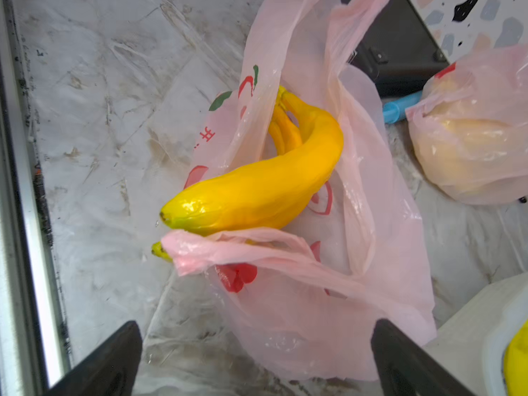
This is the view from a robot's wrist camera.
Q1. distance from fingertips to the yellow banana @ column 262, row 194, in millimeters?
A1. The fingertips are 66 mm from the yellow banana @ column 262, row 194.

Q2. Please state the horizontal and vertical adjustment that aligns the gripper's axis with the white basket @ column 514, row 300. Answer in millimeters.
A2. The in-plane displacement from the gripper axis to the white basket @ column 514, row 300 amounts to 232 mm to the right and 87 mm down.

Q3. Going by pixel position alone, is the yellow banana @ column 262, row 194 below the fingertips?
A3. No.

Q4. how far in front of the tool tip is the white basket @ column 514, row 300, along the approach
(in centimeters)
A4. Around 9.3 cm to go.

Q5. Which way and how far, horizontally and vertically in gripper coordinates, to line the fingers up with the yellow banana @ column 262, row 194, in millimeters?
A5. The sideways and vertical offset from the gripper's axis to the yellow banana @ column 262, row 194 is 1 mm to the right and 28 mm up.

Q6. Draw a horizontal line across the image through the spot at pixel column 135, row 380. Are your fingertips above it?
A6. Yes.

